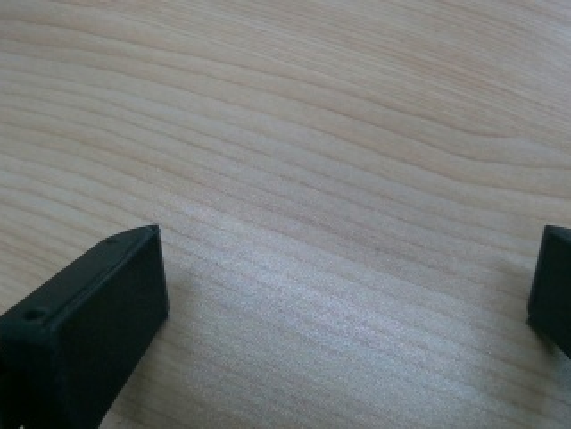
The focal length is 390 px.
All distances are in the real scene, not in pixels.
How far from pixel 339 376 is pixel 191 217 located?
5.9 cm

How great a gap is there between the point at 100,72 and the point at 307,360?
121 mm

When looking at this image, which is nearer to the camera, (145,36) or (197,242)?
(197,242)

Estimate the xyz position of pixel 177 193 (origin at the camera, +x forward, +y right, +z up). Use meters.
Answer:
(0.118, -0.032, 0.006)

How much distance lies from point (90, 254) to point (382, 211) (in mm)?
74

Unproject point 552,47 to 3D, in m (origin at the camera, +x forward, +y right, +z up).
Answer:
(0.135, 0.098, 0.061)

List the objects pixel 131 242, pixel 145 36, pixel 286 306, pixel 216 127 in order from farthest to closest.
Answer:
pixel 145 36, pixel 216 127, pixel 286 306, pixel 131 242

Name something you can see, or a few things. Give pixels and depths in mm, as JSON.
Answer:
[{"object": "table", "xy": [338, 134], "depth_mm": 123}]

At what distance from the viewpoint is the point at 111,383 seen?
0.069m

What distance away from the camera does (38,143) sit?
0.425 ft

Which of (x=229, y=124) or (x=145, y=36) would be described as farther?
(x=145, y=36)

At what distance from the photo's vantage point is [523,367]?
89 millimetres

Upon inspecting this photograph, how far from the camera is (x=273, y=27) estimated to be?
14.7cm

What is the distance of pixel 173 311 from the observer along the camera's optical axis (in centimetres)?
10.2

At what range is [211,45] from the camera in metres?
0.145

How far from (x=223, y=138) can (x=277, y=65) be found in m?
0.036

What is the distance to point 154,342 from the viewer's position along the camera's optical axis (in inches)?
3.89

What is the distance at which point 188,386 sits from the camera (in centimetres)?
9.4
